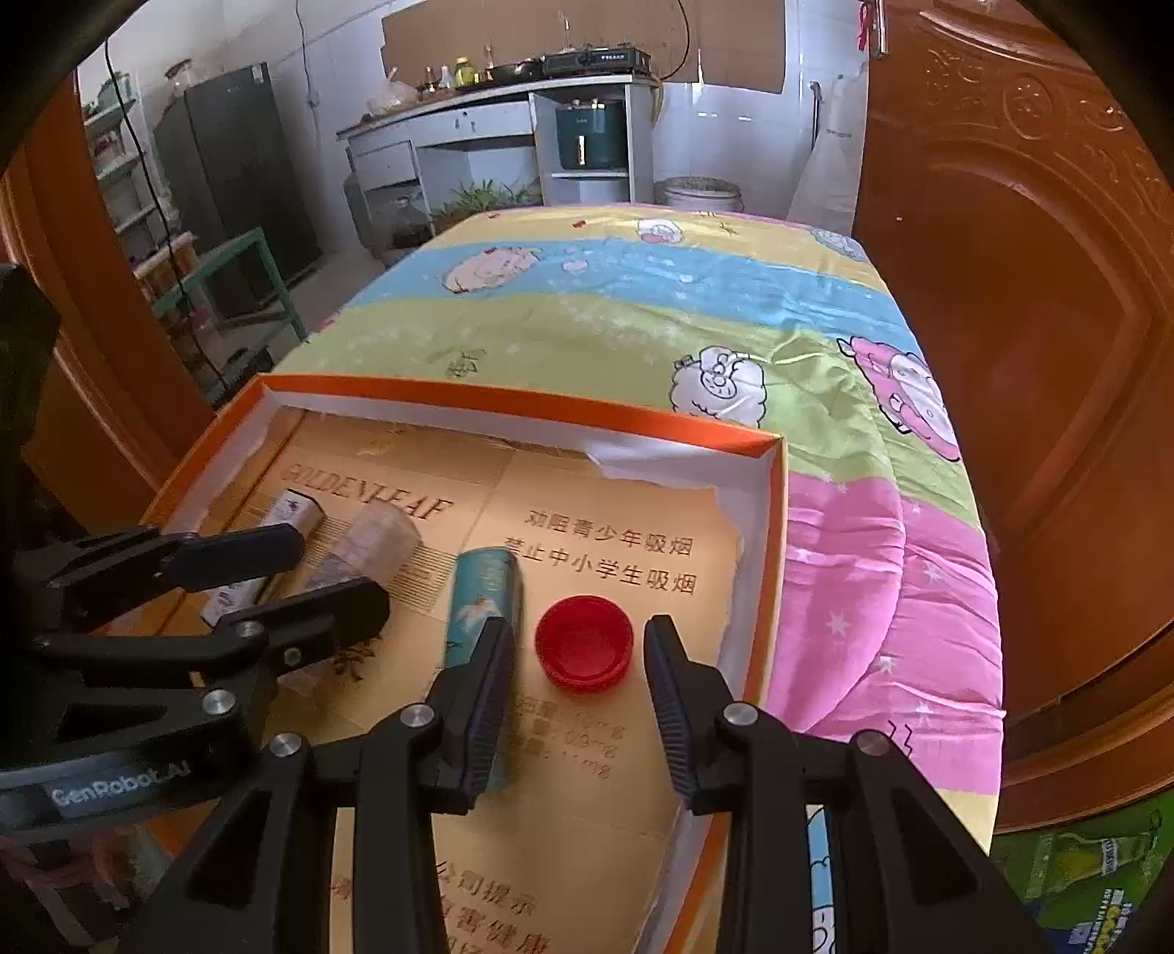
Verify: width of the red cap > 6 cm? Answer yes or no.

no

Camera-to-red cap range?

14 cm

